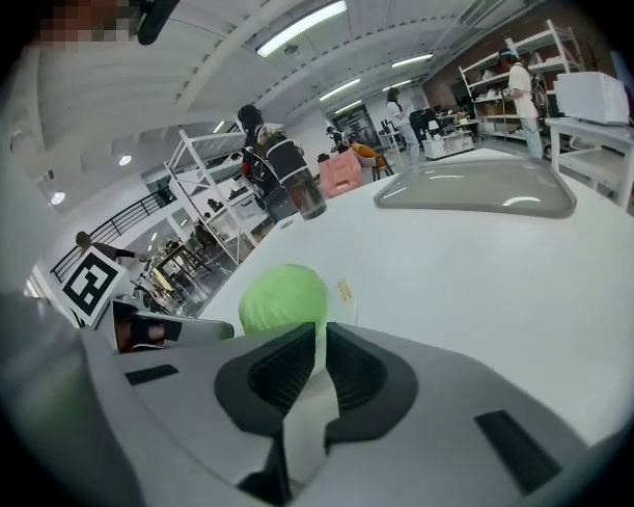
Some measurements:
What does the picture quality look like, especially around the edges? Fisheye-distorted and a bit soft, with dark corners
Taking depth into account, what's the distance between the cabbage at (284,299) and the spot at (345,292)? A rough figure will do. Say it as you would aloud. eight centimetres
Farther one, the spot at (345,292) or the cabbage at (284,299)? the spot at (345,292)
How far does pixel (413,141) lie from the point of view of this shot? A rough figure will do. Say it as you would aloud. two hundred sixteen centimetres
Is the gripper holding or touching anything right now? Its jaws appear to be closed on a pale strip attached to a round green object.
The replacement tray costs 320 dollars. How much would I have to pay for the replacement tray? The replacement tray costs 320 dollars.
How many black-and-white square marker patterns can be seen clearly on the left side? Just one
